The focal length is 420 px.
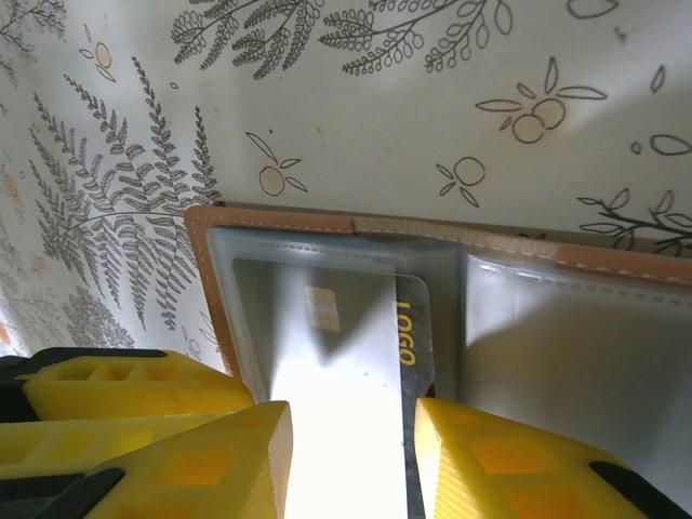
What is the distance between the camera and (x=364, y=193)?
96mm

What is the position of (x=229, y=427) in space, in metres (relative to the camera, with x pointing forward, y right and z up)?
(0.077, -0.022, -0.031)

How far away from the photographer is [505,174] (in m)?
0.077

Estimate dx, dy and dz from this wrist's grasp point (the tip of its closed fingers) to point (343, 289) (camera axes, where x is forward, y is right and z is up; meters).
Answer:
(0.010, -0.003, 0.028)

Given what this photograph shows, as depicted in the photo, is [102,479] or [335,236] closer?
[102,479]

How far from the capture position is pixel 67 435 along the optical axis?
96mm

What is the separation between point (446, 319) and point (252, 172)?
0.063 meters

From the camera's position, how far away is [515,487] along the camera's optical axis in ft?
0.190

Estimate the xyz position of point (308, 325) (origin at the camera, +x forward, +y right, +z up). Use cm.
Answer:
(11.6, -1.1, -1.8)

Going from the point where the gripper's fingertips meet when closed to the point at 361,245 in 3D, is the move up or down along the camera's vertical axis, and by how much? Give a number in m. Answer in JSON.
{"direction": "up", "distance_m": 0.039}

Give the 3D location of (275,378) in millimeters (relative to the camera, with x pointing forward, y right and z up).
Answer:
(133, -23, -38)

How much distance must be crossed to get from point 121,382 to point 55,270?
13.5cm

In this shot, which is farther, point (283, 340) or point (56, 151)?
point (56, 151)

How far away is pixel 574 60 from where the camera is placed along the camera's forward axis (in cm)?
6.5

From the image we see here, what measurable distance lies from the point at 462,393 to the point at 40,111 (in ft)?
0.610

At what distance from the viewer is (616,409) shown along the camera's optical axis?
7.9 cm

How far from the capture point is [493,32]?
70mm

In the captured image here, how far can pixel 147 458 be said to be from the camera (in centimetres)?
6.6

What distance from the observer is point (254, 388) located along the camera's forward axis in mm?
141

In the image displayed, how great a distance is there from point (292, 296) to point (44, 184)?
0.149m

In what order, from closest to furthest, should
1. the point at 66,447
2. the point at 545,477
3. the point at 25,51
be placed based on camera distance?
the point at 545,477 < the point at 66,447 < the point at 25,51

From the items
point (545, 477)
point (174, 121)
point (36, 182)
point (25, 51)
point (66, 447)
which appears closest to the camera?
point (545, 477)

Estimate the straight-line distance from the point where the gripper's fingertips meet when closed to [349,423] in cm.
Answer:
3.1

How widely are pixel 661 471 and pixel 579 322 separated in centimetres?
3.4

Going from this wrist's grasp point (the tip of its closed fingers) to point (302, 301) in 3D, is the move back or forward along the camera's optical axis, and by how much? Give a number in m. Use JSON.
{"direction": "forward", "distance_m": 0.020}

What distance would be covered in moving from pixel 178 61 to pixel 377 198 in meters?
0.068
